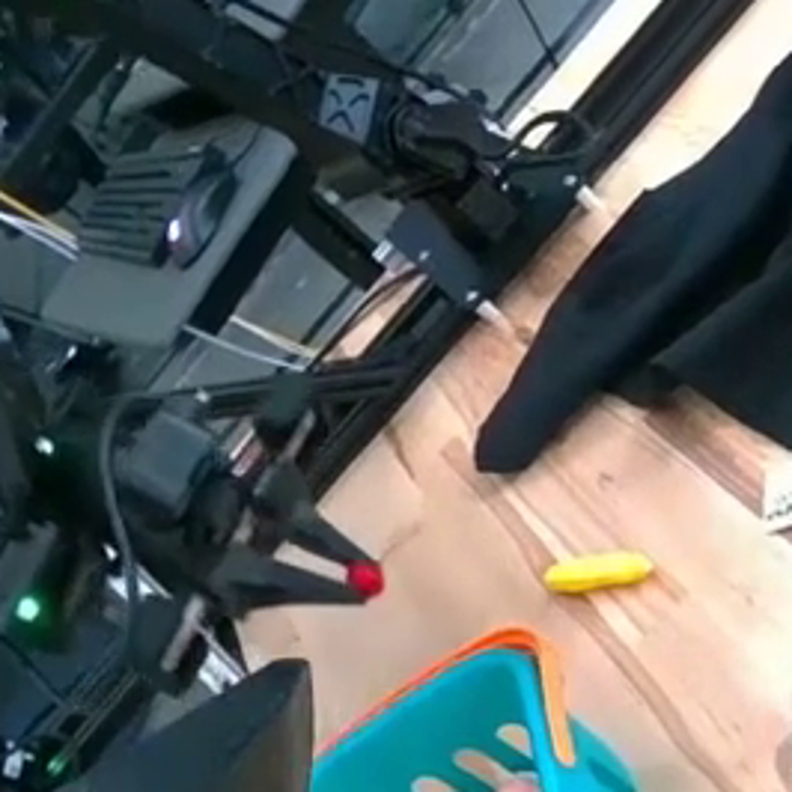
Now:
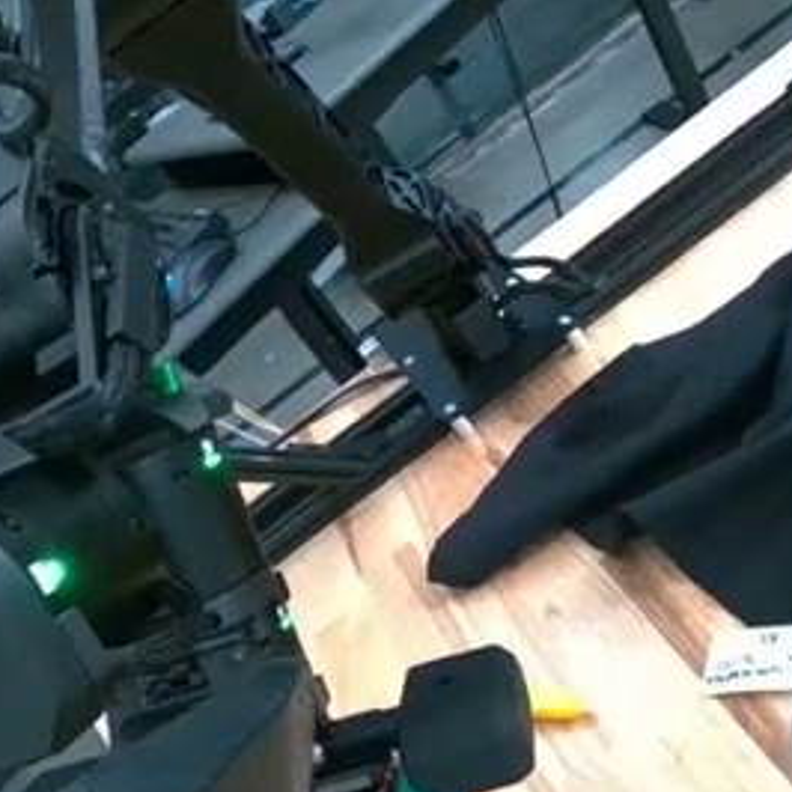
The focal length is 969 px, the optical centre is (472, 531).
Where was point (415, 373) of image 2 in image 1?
[432, 268]
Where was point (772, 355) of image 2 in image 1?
[786, 171]
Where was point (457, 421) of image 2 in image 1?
[481, 307]
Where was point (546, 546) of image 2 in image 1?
[587, 414]
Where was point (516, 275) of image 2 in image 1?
[518, 145]
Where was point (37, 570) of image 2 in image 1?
moved
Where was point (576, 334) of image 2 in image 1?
[585, 193]
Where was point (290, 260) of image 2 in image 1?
[289, 182]
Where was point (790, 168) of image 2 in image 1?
out of view
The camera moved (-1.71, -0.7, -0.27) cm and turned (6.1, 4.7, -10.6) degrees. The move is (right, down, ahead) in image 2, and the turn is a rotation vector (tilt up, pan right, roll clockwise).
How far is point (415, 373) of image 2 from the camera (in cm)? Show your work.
Match in image 1: (432, 268)
Lens distortion: small
Corrected for the turn = (432, 268) rotated by (-6.1, -4.7, 10.6) degrees = (393, 365)
Parallax in x = 393 - 415 = -22 px
Pixels from centre = 393 - 472 = -79 px
Depth = (focal length * move right - pixels from centre * move ahead) / parallax = (969 * (-1.71) - (-79) * (-0.27)) / (-22) = (-1656.99 - 21.33) / (-22) = -1678.32 / (-22) = 76.3 cm
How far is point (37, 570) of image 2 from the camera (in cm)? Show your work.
Match in image 1: it moved, so can't triangulate
Depth by eye ≈ 22.4 cm
